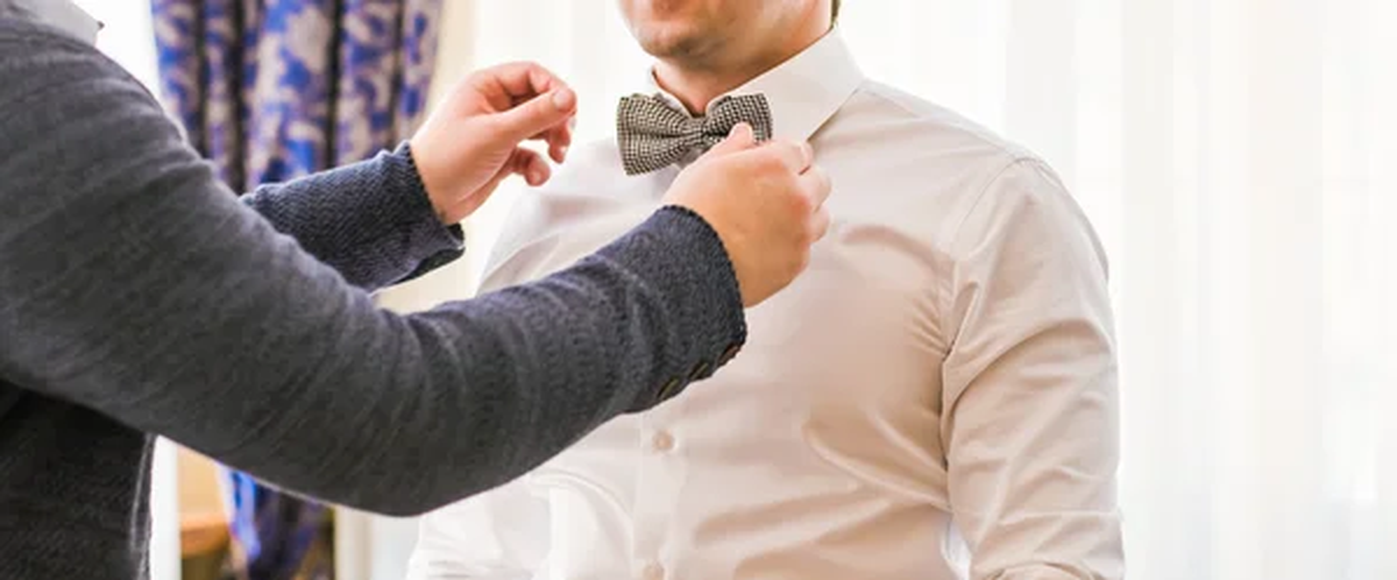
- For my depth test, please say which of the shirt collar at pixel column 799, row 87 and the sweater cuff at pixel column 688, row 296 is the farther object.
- The shirt collar
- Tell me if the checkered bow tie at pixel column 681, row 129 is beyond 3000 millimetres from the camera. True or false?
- False
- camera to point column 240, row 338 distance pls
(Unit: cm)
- 120.7 centimetres
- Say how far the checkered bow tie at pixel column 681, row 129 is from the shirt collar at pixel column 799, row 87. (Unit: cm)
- 10.1 centimetres
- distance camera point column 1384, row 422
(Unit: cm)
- 211.0 centimetres
